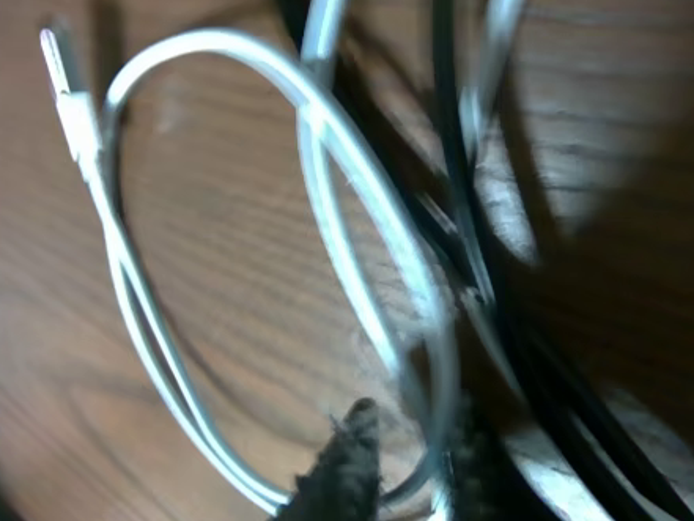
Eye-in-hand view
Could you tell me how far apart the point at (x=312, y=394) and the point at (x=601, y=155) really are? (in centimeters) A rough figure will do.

8

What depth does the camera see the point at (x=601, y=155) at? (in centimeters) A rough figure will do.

6

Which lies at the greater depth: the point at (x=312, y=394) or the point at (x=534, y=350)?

point at (x=312, y=394)

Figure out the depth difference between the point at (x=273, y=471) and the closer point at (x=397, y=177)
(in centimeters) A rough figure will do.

6

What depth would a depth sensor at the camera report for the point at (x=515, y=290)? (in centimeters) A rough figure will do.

8

